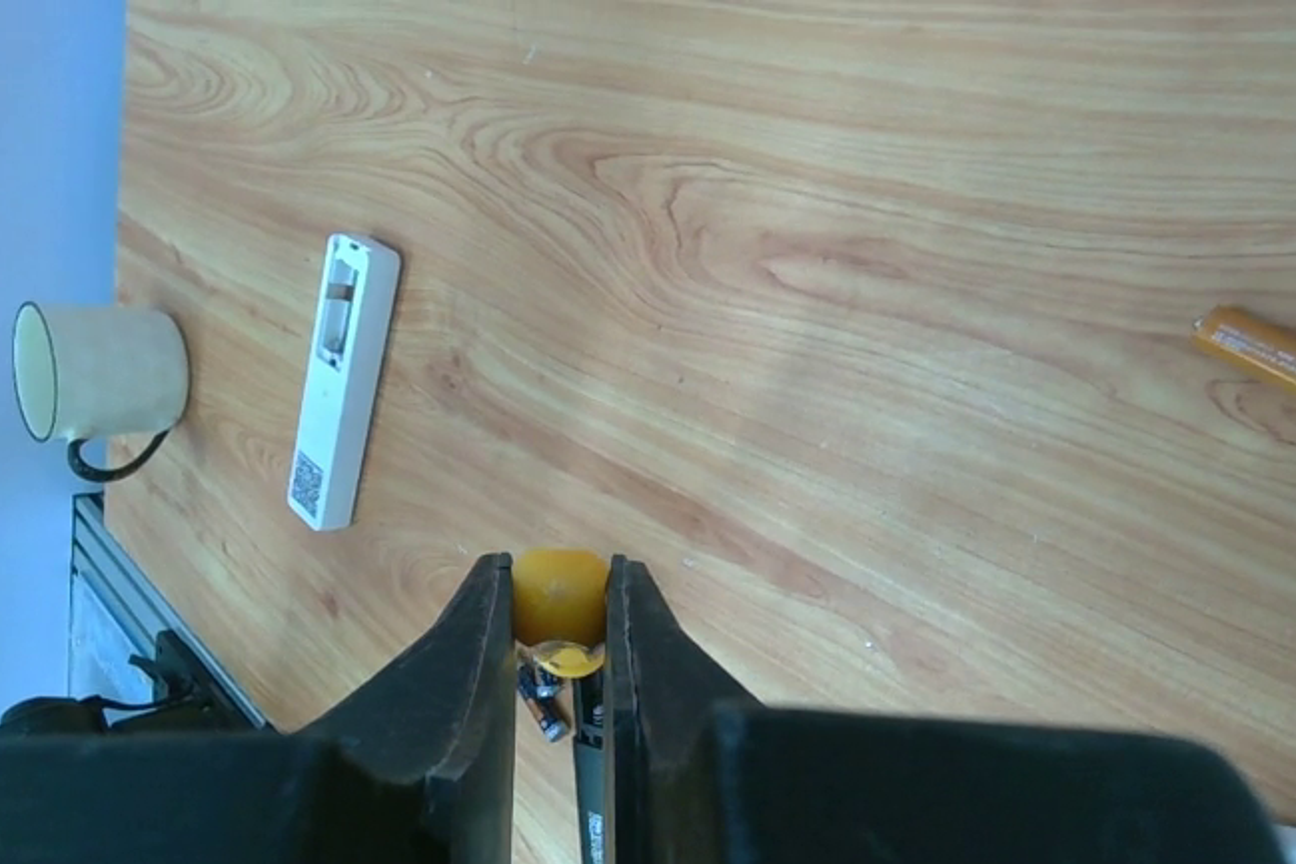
If you numbered the cream mug and the white remote from left to right, which would get number 1: the white remote or the cream mug? Return JSON.

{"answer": "the cream mug"}

Using column numbers that increase to the right, is the column of the white remote the smaller number compared with the cream mug? Return JSON.

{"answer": "no"}

